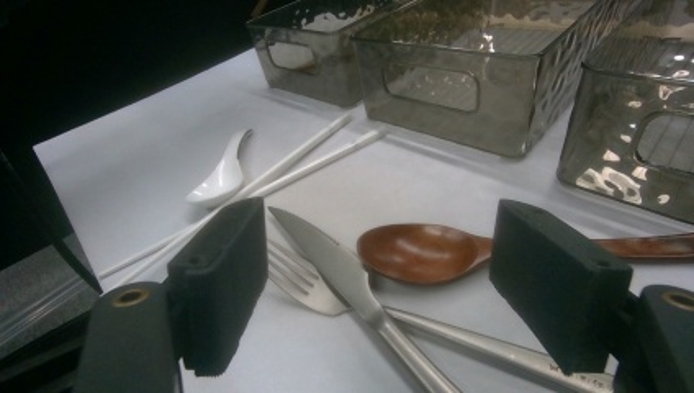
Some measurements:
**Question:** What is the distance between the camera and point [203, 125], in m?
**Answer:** 0.402

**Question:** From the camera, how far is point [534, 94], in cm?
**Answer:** 22.2

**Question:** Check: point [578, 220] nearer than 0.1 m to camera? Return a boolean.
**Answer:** false

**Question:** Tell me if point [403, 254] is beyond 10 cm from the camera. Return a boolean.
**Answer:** true

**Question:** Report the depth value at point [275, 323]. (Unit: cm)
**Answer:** 19.4

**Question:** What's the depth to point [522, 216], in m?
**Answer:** 0.086

